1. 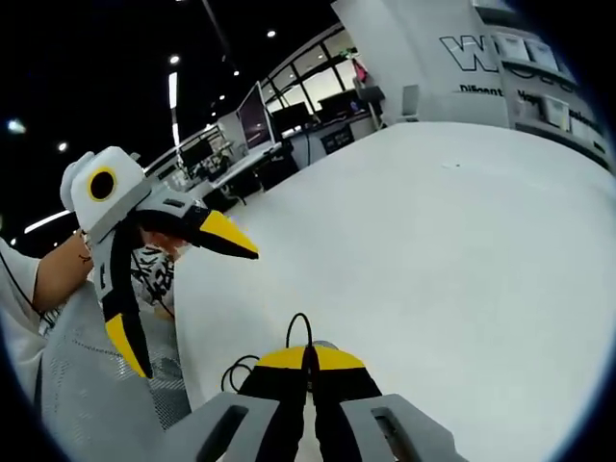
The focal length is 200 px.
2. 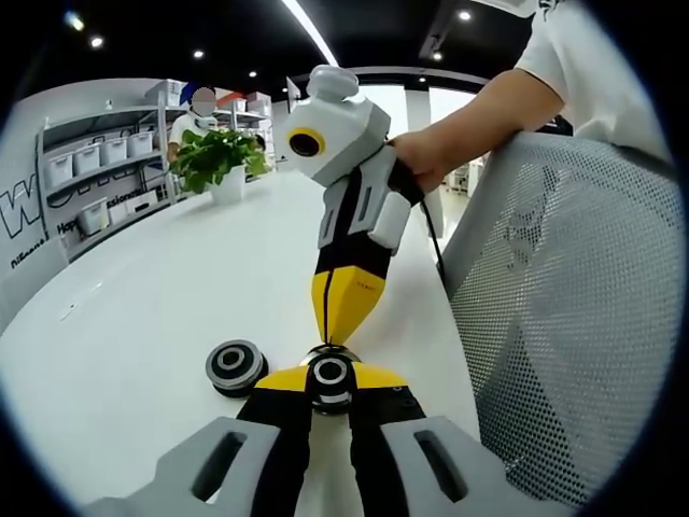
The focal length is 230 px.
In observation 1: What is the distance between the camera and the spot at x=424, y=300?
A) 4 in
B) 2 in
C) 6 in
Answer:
C
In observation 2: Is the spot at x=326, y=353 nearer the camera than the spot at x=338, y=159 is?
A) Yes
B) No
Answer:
A
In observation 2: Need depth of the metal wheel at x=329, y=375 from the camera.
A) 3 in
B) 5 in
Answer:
B
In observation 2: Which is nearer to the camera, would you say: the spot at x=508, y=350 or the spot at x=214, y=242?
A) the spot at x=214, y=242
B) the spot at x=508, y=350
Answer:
B
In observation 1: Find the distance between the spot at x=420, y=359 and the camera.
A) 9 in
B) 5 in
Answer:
B
